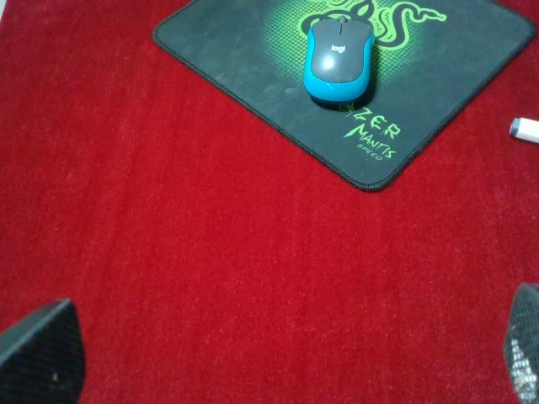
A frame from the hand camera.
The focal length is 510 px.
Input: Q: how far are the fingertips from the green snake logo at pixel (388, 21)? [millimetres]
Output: That's about 427 mm.
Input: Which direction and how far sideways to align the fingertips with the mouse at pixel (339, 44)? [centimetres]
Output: It's 5.2 cm right.
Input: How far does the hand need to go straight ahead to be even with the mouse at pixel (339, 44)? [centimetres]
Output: 33.8 cm forward.
